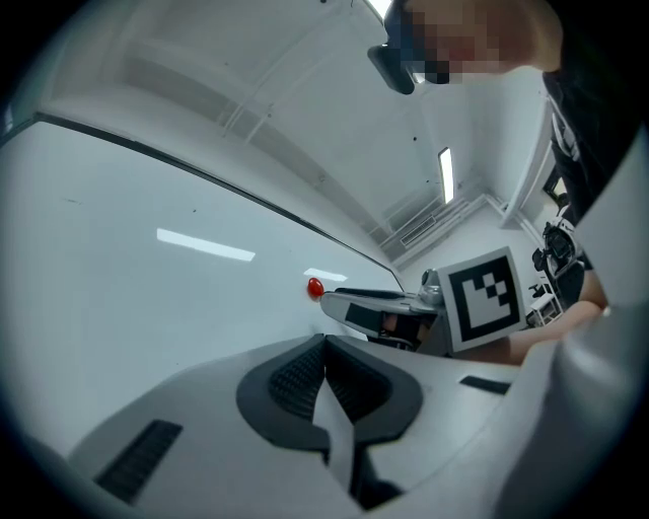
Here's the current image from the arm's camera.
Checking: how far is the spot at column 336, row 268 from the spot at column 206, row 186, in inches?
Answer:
~10.8 in.
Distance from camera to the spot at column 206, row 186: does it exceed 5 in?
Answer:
Yep.
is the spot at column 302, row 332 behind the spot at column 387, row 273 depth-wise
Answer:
Nope.
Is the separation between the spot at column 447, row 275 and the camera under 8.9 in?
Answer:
Yep.
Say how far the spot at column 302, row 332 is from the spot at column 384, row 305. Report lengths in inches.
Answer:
~3.8 in.
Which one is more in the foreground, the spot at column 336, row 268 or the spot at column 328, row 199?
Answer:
The spot at column 336, row 268.
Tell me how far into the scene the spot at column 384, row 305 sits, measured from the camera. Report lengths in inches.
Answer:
~5.0 in.
